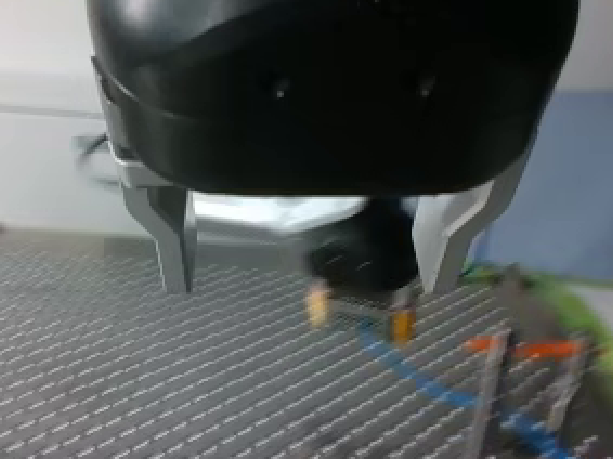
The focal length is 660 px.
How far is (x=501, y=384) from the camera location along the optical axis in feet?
0.68

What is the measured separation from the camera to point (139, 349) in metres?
0.47

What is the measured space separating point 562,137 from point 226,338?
0.66m

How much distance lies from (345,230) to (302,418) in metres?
0.13

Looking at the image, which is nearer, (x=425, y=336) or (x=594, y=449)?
(x=594, y=449)

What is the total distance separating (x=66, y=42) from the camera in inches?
48.99

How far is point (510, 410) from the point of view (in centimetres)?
45.3

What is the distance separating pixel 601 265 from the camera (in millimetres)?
741

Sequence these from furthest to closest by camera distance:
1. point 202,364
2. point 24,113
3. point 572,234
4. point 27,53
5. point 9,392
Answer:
point 27,53, point 24,113, point 572,234, point 202,364, point 9,392

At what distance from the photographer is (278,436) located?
0.40m

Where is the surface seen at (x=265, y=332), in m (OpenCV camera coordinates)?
(-0.032, 0.081, 0.515)

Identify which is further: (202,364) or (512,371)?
(512,371)

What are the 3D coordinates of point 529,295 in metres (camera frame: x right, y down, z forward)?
(0.209, 0.063, 0.637)

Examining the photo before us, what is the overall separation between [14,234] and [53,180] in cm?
50.1

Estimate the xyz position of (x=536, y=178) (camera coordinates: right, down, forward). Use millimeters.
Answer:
(295, -65, 878)

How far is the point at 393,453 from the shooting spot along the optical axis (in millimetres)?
398

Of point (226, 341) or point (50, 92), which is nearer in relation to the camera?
point (226, 341)

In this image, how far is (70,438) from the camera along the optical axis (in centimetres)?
37.4

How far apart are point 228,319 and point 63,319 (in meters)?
0.13

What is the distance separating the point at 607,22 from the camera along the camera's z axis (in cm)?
127.7

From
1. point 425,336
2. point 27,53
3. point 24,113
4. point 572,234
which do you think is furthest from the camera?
point 27,53

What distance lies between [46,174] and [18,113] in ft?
0.36

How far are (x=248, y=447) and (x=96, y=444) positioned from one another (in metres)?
0.09
